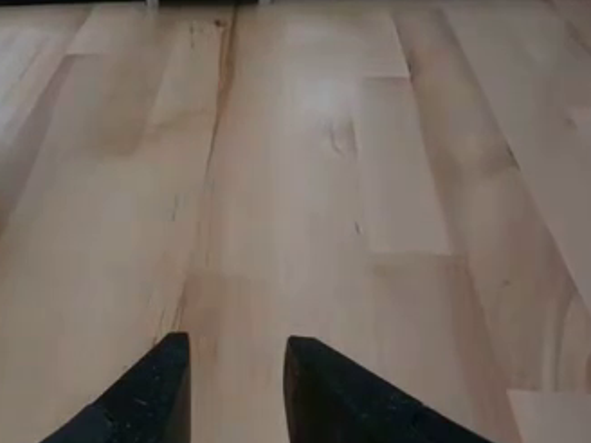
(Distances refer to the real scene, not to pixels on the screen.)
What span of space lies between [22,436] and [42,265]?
10.0 centimetres

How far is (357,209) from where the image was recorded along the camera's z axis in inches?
13.08

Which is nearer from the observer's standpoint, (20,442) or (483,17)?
(20,442)

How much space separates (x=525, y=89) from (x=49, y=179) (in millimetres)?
325

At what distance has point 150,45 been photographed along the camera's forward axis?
1.597 ft

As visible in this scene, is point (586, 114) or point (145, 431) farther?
point (586, 114)

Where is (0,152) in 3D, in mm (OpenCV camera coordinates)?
(-195, -47, 365)

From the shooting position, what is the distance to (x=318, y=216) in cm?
32.7

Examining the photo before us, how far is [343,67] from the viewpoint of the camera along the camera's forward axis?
1.502 ft

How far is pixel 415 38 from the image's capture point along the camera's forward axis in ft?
1.628

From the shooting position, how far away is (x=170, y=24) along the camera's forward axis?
0.518 m

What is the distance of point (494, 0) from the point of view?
0.556 metres

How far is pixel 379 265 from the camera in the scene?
0.300 meters

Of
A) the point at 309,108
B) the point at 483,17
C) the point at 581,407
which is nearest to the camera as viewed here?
the point at 581,407

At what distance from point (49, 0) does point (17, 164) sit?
281 mm

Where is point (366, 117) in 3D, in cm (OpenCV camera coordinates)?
(4.5, -6.8, 40.5)

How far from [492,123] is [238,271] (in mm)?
208

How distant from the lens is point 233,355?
252 mm

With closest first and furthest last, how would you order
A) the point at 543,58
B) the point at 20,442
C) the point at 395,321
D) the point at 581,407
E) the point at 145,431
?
the point at 145,431 < the point at 20,442 < the point at 581,407 < the point at 395,321 < the point at 543,58

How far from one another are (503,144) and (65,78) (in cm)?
31.6

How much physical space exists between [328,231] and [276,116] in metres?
0.120

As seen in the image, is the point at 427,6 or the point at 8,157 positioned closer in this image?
the point at 8,157

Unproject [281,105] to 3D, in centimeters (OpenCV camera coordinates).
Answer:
(-1.1, -8.0, 41.5)
